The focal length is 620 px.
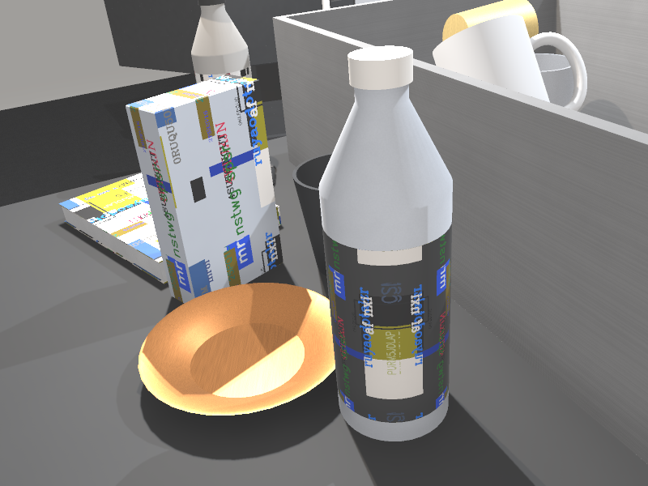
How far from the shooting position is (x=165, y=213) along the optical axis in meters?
0.46

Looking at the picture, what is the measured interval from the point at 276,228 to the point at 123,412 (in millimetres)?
200

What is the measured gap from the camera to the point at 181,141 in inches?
17.17

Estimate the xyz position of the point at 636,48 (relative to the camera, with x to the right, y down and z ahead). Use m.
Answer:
(0.364, -0.227, 0.721)

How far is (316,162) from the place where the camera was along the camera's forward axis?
52.8cm

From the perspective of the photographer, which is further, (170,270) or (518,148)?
(170,270)

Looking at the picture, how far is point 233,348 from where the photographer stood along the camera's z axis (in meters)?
0.44

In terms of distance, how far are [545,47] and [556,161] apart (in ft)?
1.91

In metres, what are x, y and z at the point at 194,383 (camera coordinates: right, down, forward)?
(-0.086, 0.093, 0.411)

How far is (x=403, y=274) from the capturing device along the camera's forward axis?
30.5 cm

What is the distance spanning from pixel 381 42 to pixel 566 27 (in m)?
0.26

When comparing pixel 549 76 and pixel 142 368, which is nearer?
pixel 142 368

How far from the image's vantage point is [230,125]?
46.3cm

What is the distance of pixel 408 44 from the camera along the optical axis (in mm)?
755

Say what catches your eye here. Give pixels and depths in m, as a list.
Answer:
- plate (240, 349): 0.440 m
- box (208, 183): 0.464 m
- bottle (388, 255): 0.299 m

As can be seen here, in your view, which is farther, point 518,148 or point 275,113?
point 275,113

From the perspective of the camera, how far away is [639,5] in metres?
0.70

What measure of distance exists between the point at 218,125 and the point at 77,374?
0.20 metres
